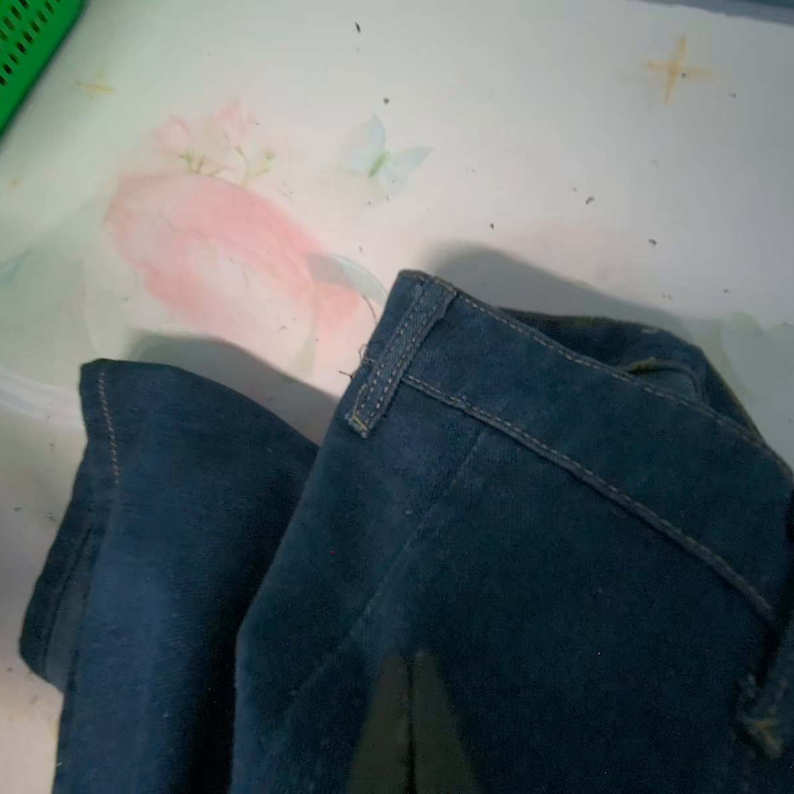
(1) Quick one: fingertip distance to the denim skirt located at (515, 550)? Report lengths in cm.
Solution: 5.4 cm.
